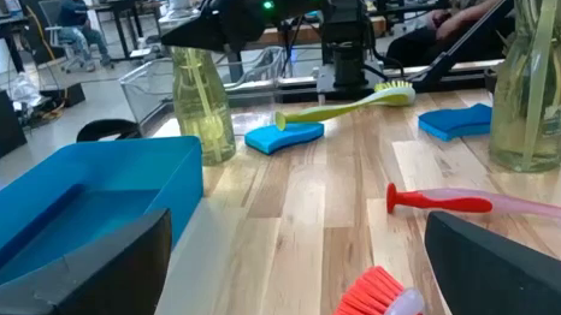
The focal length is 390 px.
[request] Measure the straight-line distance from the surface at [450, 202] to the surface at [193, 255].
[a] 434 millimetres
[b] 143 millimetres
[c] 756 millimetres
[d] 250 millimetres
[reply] [d] 250 millimetres
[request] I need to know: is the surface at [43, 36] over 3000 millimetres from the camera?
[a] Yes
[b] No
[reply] [a] Yes
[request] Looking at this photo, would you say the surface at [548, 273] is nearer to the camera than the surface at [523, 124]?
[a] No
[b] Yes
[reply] [b] Yes
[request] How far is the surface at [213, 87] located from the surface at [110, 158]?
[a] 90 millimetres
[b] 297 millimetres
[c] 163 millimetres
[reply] [c] 163 millimetres
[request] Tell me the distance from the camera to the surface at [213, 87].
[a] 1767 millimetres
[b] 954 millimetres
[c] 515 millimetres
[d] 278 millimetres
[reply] [c] 515 millimetres
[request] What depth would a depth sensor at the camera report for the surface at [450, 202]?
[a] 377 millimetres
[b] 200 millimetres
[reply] [a] 377 millimetres
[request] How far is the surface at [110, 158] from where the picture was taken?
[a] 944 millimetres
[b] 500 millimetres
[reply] [b] 500 millimetres
